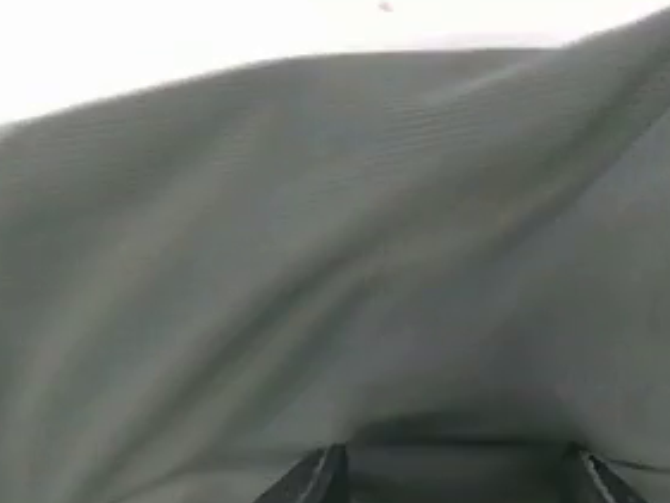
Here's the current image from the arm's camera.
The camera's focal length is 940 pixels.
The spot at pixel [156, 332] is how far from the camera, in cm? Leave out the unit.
16.2
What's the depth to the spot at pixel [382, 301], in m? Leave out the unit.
0.155
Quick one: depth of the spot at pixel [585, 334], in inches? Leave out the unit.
5.9
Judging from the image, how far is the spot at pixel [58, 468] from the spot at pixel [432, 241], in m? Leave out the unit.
0.076
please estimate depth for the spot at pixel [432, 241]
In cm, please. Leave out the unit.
15.2
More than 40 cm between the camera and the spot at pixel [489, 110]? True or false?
false
